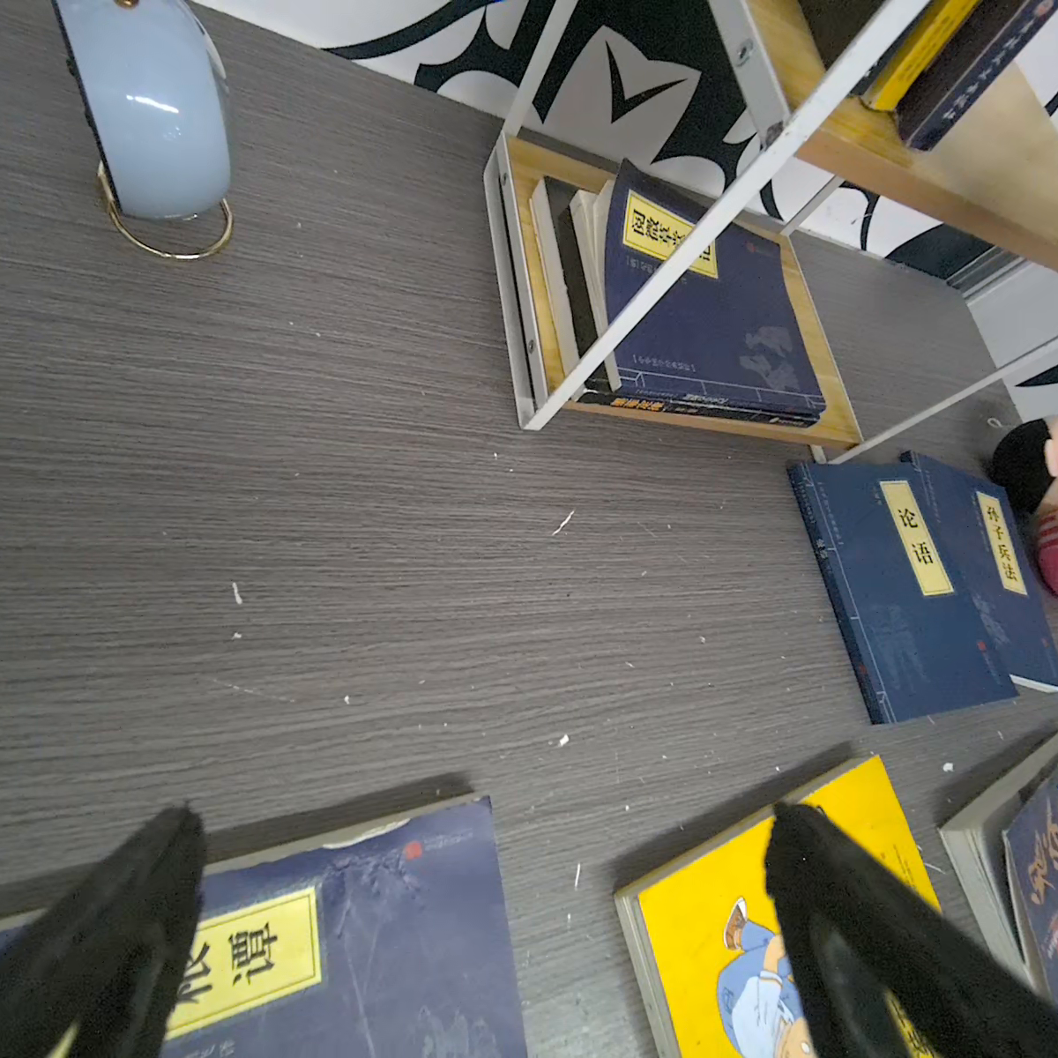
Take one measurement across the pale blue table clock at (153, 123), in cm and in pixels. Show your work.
Actual span: about 5.5 cm
Opposite edges: (95, 137), (228, 105)
Span in the image = sqrt((228 - 95)^2 + (137 - 105)^2) = 137 px
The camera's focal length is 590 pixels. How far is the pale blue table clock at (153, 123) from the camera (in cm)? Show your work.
Depth = focal length * actual span / span in the image = 590 * 5.5 / 137 = 23.7 cm
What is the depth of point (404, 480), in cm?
32.5
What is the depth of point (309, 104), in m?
0.396
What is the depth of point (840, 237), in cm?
70.6
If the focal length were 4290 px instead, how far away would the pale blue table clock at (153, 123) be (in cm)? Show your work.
Depth = focal length * actual span / span in the image = 4290 * 5.5 / 137 = 172.2 cm
